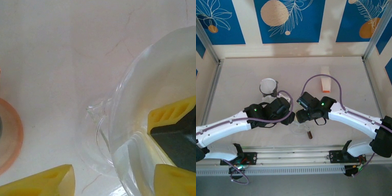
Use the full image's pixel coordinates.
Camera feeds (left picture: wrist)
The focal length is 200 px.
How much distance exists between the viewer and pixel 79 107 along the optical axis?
0.916 feet

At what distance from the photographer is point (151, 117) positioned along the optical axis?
138 mm

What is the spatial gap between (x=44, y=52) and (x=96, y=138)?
5.46 inches

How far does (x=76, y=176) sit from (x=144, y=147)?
15.9 cm

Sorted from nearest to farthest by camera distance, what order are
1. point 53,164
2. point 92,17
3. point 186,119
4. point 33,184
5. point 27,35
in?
1. point 33,184
2. point 186,119
3. point 53,164
4. point 27,35
5. point 92,17

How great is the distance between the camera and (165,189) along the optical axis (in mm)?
74

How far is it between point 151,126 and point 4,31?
245 millimetres

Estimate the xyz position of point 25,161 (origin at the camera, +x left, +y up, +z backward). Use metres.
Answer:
(0.090, -0.079, -0.256)

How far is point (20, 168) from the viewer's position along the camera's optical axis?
0.831 feet

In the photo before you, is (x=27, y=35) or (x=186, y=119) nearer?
(x=186, y=119)

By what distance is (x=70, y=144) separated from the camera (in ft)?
0.88

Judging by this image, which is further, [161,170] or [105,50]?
[105,50]

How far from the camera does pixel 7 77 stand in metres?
0.27

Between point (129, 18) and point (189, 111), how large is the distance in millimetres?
256

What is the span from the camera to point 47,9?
0.29 metres

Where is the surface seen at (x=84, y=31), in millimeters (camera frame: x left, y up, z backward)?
(19, 98, -300)

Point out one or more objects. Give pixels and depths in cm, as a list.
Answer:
- coffee filter [193, 63]: 12.9 cm

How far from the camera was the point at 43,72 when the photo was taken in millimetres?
279
